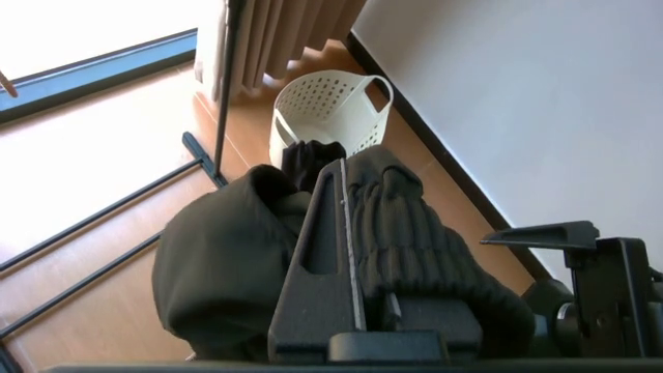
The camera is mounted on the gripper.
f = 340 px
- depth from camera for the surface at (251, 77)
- The camera is 136.9 cm from the surface at (251, 77).
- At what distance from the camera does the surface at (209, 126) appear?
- The camera is 135.2 cm from the surface at (209, 126).
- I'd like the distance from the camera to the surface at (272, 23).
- Estimated at 117.2 cm.
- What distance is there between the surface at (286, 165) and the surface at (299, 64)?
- I get 78.5 cm.
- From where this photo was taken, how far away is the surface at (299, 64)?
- About 167.1 cm.
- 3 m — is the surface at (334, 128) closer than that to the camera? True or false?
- True.
